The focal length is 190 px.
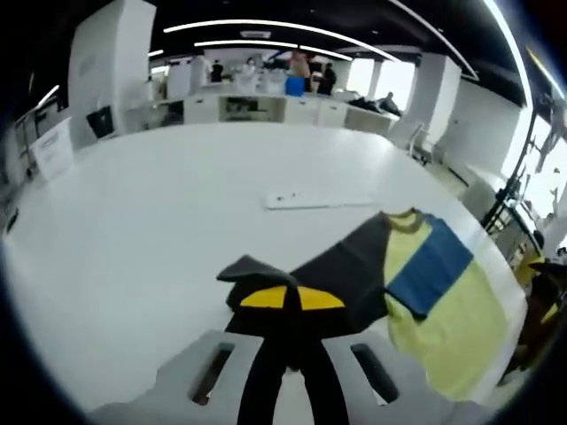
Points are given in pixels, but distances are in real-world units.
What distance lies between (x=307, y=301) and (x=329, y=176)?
1.355 ft

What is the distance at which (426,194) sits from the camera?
49.9cm

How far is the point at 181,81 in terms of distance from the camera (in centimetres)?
139.2

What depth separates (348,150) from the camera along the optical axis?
65.5cm

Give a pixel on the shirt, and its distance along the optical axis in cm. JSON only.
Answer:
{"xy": [435, 300], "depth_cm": 21.5}

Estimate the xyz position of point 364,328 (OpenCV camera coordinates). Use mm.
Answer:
(94, 150, 191)

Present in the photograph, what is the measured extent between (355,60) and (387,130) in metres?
5.26

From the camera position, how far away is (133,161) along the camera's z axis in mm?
431

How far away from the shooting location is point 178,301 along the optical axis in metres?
0.19

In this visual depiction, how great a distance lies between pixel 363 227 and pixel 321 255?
113 mm

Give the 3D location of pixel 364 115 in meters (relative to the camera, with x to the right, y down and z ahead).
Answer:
(1.223, -1.561, 2.673)

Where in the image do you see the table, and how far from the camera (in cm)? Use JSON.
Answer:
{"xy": [160, 220], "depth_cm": 28.1}

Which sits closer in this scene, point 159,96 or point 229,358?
point 229,358

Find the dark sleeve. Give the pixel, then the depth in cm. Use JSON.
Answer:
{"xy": [341, 266], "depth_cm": 26.4}

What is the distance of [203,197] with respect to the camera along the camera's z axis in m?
0.35

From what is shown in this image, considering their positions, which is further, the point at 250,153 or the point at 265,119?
the point at 265,119

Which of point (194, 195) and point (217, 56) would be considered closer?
point (194, 195)

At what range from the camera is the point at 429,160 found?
2.51m

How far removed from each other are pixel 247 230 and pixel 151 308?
0.634ft

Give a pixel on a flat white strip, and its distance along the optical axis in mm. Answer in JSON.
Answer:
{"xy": [319, 200], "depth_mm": 385}

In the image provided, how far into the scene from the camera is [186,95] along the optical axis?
1.54 meters
